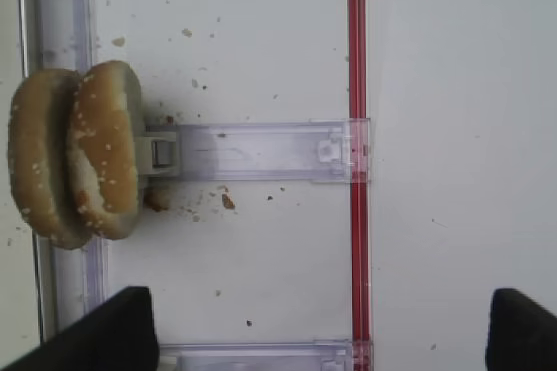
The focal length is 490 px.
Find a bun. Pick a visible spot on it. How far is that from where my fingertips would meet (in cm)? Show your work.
Where the fingertips would meet: pixel (322, 326), depth ≈ 11.9 cm
Bun: pixel (43, 100), depth ≈ 21.1 cm
Forward = object depth - fingertip depth = 21.1 - 11.9 = 9.2 cm
Right of the fingertips ≈ -11.9 cm
Down from the fingertips ≈ -7.2 cm
Straight-line distance = √(forward² + right² + down²) = √(9.2² + (-11.9)² + (-7.2)²) = 16.7 cm
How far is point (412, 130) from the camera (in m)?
0.293
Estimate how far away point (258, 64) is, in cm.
29.3
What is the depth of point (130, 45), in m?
0.295
